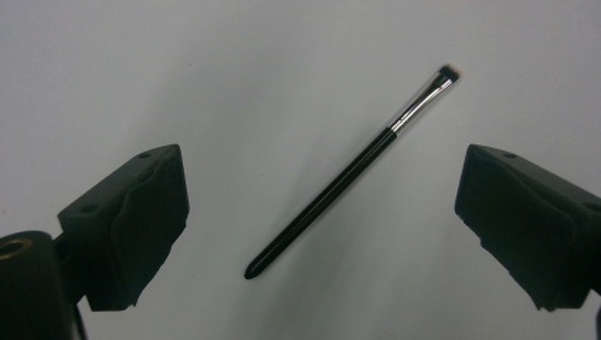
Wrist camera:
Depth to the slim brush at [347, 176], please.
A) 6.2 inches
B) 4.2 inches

A)

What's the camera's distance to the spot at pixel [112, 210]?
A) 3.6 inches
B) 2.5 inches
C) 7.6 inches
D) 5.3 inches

B)

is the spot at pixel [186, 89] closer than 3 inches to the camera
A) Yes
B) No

B)

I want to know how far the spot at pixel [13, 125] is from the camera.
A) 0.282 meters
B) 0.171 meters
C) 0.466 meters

B)

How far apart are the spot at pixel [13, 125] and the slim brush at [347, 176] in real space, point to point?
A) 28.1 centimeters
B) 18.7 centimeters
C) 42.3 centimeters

B)

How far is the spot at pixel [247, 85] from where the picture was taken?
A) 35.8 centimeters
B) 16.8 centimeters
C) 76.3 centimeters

B)

